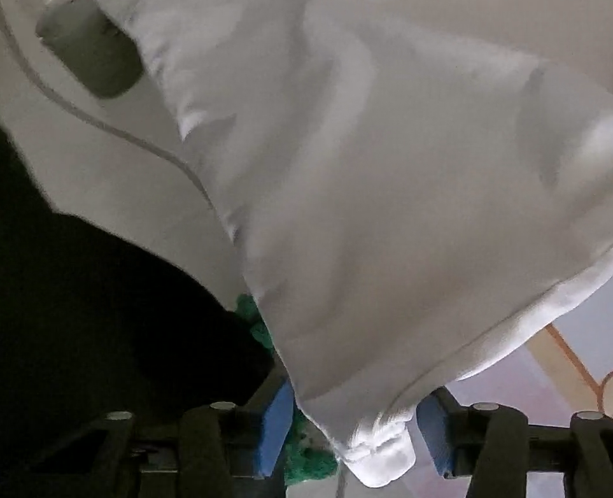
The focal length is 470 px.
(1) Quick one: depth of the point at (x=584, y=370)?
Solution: 14.4 cm
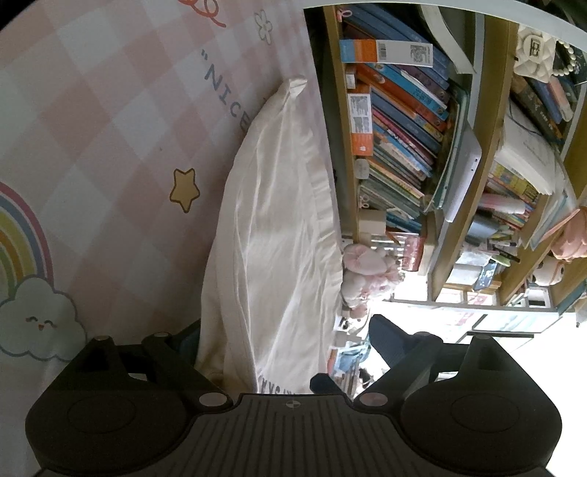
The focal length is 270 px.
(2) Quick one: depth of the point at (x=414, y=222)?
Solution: 72.8 cm
